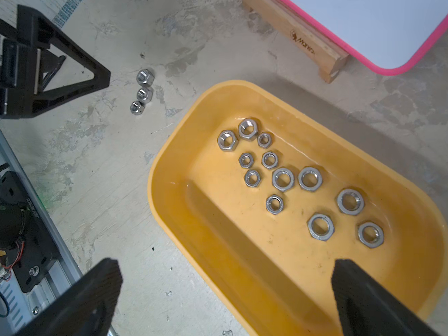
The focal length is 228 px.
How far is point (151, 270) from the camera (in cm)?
29.3
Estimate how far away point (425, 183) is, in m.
0.22
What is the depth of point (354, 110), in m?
0.26
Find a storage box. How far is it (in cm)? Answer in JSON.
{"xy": [161, 189], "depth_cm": 25.7}
